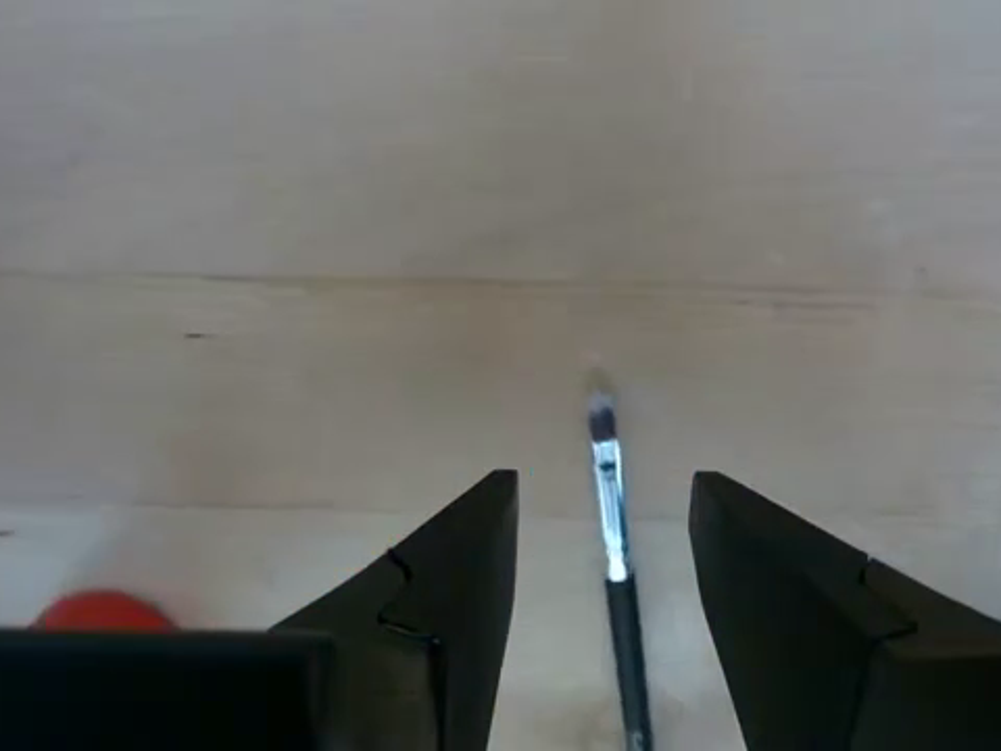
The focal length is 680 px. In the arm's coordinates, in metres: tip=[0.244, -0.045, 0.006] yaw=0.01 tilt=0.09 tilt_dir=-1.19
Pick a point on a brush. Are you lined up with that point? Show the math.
Brush: at (612, 553)
Going straight down, the gripper lands at: (592, 448)
Offset right in the image ~ 0.004 m
Offset up in the image ~ -0.024 m
Image right, in the arm's axes = (cos(yaw), sin(yaw)) = (cos(0.01), sin(0.01)) = (1.000, 0.010)
Image up, in the arm's axes = (-sin(yaw), cos(yaw)) = (-0.010, 1.000)
Move = offset right * image right + offset up * image up = 0.004 * (1.000, 0.010) + (-0.024) * (-0.010, 1.000) = (0.004, -0.024) m
New position = tip + move = (0.244, -0.045) + (0.004, -0.024) = (0.248, -0.069) m
Length of the move = sqrt(0.004**2 + (-0.024)**2) = 0.024 m
Lined up (within 0.02 m)? 0.024 >= 0.02, so no
